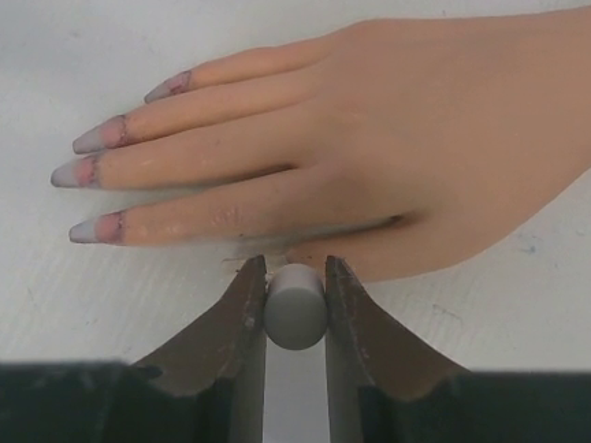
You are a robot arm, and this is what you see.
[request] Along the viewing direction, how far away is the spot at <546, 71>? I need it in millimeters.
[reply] ~156 millimeters
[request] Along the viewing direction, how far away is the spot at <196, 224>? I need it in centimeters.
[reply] ~16.6 centimeters
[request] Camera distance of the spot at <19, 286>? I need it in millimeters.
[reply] ~186 millimeters
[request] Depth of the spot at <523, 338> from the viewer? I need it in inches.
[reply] ~7.0 inches
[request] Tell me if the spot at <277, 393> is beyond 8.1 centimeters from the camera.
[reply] yes
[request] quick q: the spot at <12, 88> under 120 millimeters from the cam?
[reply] no
